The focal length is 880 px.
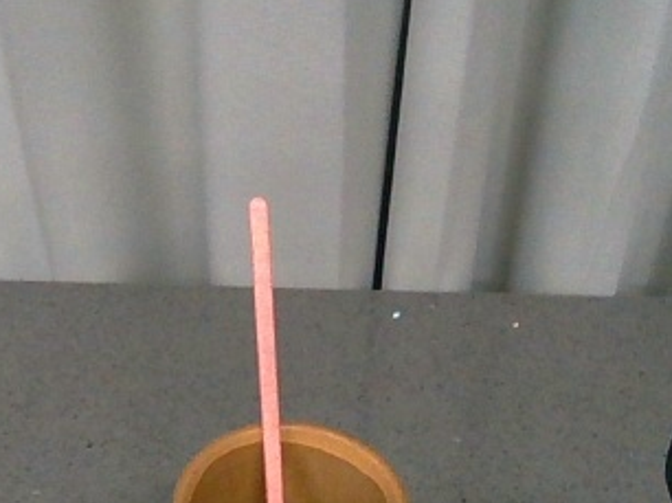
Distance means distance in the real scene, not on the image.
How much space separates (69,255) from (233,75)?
0.191 metres

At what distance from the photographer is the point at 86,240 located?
633 mm

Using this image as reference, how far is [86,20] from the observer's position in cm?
55.1

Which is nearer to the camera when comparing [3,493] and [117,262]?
[3,493]

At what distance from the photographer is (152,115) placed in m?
0.611

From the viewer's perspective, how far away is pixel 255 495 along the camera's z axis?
33.4cm

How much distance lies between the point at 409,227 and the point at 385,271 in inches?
1.85

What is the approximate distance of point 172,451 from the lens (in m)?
0.500

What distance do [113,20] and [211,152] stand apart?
0.111m

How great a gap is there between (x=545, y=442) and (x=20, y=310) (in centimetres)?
36.3

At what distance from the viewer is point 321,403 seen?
54.6cm

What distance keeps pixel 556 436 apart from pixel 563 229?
17.3cm

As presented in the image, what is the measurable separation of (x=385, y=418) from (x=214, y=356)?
0.397 feet

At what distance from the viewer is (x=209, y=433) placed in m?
0.515

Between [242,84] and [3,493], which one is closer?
[3,493]

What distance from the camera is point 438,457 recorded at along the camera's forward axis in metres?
0.511

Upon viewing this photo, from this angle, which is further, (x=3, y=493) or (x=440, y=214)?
(x=440, y=214)

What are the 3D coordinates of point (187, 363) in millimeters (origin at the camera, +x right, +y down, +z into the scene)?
(-98, 74, 572)

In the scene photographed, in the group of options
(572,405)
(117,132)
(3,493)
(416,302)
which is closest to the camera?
(3,493)

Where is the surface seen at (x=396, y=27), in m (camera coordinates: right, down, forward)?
(0.038, -0.146, 0.578)

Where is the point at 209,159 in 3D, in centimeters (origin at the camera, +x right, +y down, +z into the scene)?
(-8.9, -6.5, 60.8)

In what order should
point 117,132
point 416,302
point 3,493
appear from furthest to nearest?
point 416,302
point 117,132
point 3,493

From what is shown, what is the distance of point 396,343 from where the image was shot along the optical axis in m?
0.603
